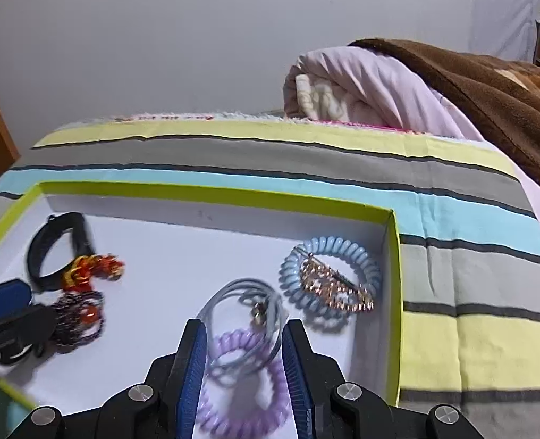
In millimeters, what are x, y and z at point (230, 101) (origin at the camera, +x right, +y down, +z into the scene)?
(-150, -472, 1241)

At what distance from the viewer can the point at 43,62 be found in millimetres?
896

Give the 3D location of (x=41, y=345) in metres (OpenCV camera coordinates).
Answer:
(-0.133, 0.071, 0.147)

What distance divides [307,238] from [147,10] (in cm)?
112.1

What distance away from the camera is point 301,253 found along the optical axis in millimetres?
187

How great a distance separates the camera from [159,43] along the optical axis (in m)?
1.012

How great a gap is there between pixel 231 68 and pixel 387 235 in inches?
45.64

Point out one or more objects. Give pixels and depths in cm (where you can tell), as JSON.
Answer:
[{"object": "dark red bead bracelet", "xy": [79, 317]}, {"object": "blue coil band", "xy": [329, 269]}, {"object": "red ornament", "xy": [95, 269], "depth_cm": 18.0}, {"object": "black wristband", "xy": [53, 250], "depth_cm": 21.1}, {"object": "purple coil band", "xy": [244, 391]}]

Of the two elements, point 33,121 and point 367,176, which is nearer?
point 367,176

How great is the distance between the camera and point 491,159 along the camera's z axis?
26.8 centimetres

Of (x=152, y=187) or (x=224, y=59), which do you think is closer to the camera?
(x=152, y=187)

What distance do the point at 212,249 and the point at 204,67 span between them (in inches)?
43.77

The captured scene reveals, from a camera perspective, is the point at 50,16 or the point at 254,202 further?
the point at 50,16

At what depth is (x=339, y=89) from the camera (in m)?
0.527

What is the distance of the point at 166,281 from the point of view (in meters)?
0.186

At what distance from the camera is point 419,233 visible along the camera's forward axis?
205mm

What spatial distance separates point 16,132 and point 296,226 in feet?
4.575

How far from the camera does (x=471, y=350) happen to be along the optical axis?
0.455ft
